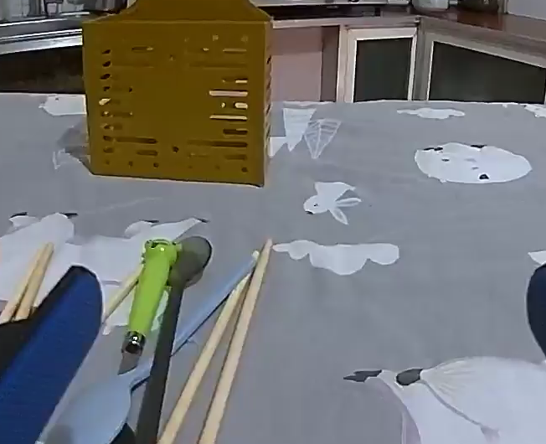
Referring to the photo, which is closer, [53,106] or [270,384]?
[270,384]

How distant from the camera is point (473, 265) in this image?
31.1cm

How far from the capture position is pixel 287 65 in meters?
1.467

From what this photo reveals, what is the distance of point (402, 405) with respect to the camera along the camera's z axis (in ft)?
0.710

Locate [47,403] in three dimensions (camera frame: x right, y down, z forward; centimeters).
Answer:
(-4.1, 3.5, 8.5)

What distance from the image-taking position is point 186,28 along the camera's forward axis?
0.369m

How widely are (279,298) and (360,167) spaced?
19.9cm

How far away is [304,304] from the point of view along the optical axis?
284 mm

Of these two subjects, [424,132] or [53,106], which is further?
[53,106]

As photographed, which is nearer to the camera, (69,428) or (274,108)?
(69,428)

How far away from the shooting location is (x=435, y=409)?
0.699ft

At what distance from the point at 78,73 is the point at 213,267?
1078mm

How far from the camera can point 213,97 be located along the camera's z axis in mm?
393

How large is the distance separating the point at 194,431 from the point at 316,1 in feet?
4.722

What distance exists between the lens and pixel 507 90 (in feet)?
4.510

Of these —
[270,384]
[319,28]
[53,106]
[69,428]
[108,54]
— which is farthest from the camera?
[319,28]

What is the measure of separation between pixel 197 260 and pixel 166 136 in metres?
0.148

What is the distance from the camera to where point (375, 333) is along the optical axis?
0.261 metres

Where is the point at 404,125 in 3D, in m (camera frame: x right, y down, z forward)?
(0.143, -0.103, 0.539)

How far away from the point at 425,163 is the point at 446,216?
3.79 inches

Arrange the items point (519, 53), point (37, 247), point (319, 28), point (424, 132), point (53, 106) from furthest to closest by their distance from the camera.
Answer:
point (319, 28) → point (519, 53) → point (53, 106) → point (424, 132) → point (37, 247)

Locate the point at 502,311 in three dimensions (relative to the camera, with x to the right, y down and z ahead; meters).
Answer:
(0.128, 0.055, 0.270)

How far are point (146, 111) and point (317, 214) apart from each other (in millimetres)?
159
